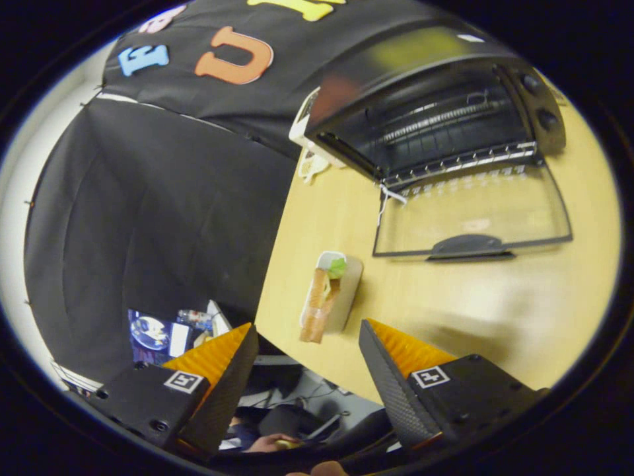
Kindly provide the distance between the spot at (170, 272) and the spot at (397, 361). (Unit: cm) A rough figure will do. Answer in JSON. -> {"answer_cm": 107}
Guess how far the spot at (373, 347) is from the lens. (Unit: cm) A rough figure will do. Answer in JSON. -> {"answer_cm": 11}
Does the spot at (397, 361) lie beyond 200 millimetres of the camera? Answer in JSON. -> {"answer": false}
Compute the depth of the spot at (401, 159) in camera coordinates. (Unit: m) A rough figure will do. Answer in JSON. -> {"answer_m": 0.30}
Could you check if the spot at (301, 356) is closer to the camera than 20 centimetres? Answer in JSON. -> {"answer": false}
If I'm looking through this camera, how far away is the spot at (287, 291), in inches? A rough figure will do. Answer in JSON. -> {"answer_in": 23}
